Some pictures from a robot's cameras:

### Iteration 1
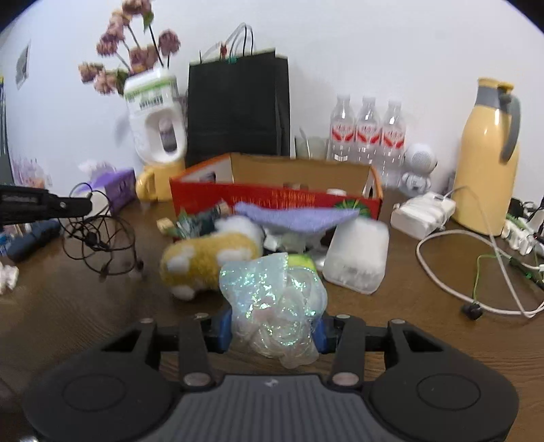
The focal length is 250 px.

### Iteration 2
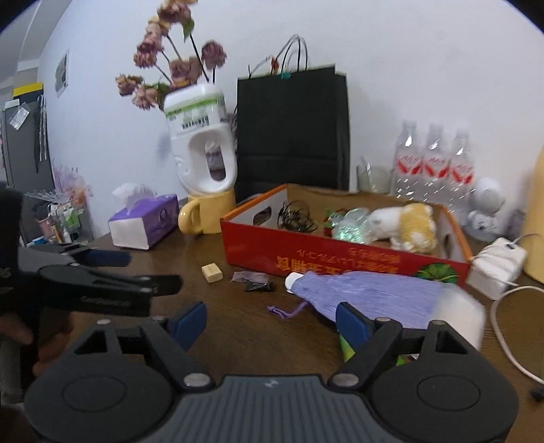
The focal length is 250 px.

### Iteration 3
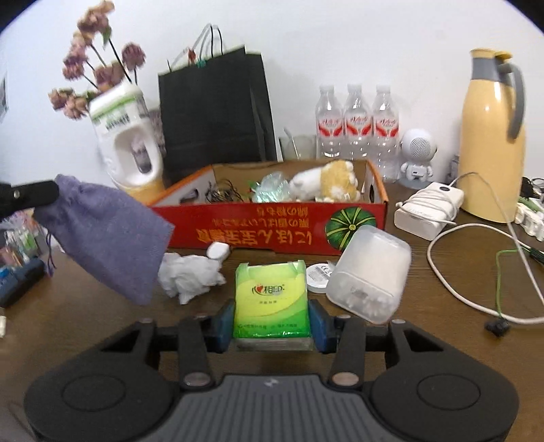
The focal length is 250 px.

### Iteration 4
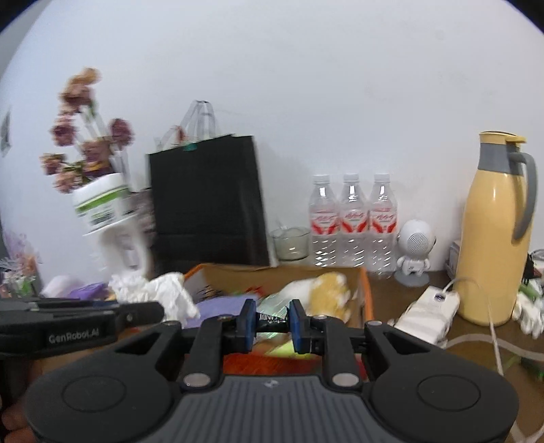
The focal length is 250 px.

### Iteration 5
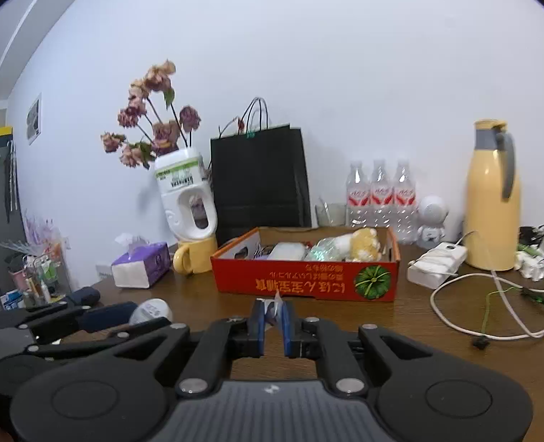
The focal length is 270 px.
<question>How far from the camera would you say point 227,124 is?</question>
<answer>Roughly 80.2 centimetres</answer>
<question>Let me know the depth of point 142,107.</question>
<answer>Roughly 61.6 centimetres</answer>
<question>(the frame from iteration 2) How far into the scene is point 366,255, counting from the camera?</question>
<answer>Roughly 26.7 centimetres</answer>
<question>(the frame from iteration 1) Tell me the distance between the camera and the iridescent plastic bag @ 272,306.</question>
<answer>Roughly 12.5 centimetres</answer>
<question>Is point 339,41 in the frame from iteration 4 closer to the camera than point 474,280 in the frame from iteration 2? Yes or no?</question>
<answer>No</answer>
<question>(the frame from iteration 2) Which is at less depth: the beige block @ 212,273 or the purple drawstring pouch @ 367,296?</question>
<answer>The purple drawstring pouch</answer>
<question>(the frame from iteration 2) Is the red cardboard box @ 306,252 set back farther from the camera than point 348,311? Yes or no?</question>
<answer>Yes</answer>
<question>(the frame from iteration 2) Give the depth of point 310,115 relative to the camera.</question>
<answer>Roughly 46.7 centimetres</answer>
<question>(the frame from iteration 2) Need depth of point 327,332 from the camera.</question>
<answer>Roughly 24.7 centimetres</answer>
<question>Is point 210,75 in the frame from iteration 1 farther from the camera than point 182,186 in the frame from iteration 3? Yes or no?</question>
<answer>Yes</answer>
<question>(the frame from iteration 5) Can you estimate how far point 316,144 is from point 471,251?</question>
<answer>Roughly 48.6 centimetres</answer>
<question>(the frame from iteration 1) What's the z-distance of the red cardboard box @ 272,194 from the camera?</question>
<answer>Roughly 33.9 centimetres</answer>
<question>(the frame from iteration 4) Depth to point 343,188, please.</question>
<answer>Roughly 51.9 centimetres</answer>
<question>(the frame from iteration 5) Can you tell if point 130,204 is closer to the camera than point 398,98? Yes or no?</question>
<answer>No</answer>
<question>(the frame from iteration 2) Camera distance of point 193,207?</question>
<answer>Roughly 44.0 centimetres</answer>
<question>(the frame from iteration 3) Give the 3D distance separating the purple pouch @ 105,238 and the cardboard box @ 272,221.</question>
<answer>Roughly 18.4 centimetres</answer>
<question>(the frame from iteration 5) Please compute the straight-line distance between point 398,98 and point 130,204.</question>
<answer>Roughly 108.6 centimetres</answer>
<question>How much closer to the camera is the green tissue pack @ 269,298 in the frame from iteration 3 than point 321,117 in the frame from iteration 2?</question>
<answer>32.7 centimetres</answer>
